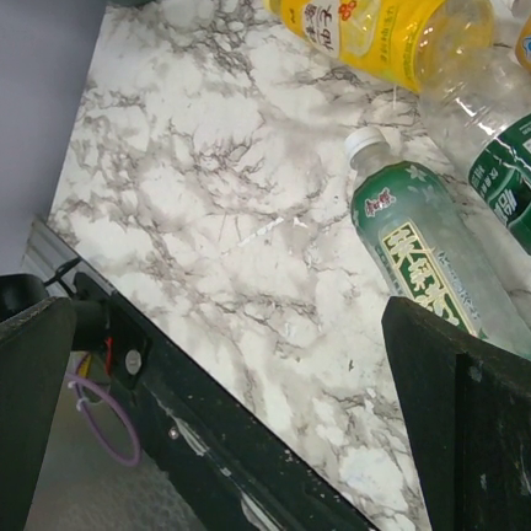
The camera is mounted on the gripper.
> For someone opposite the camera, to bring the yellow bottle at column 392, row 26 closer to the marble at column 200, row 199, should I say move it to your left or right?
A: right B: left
A
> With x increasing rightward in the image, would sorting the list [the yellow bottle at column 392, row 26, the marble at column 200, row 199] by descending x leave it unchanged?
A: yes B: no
A
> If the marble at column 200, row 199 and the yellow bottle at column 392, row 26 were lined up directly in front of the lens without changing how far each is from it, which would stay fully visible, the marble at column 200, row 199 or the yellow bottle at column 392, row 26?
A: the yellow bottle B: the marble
A
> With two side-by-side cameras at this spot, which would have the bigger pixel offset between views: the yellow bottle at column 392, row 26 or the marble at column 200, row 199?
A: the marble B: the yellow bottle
B
